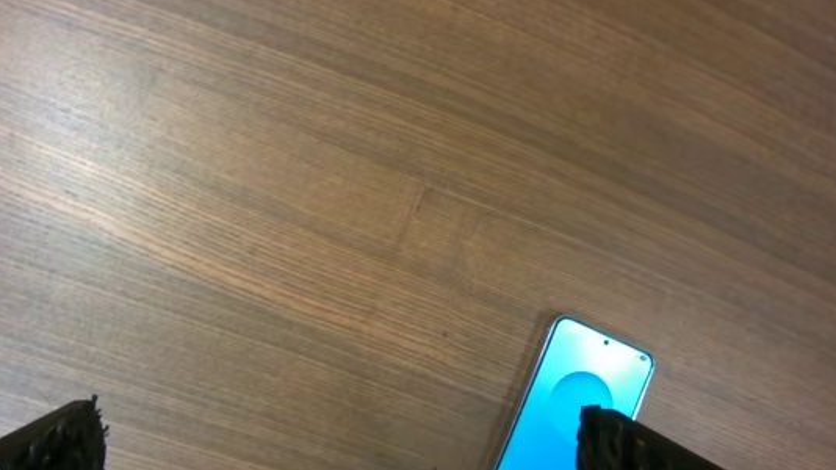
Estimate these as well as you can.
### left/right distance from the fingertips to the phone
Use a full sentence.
Compared with the fingertips, the phone sits off to the side by 148 millimetres to the right.

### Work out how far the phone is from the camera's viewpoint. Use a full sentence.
The phone sits 307 millimetres from the camera.

